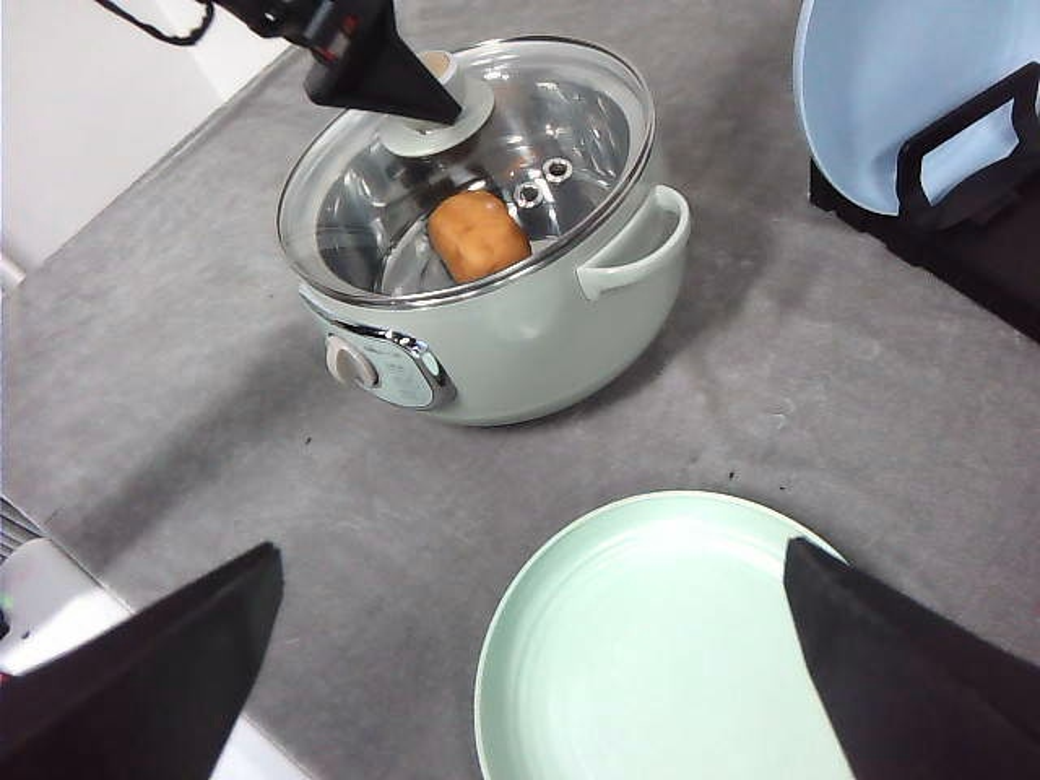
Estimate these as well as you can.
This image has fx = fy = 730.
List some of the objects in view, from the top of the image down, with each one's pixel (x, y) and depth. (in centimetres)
light blue plate: [870, 75], 45.0 cm
light green electric pot: [563, 130], 50.8 cm
orange bread roll: [475, 236], 46.4 cm
black dish rack: [982, 239], 45.8 cm
light green plate: [652, 637], 37.6 cm

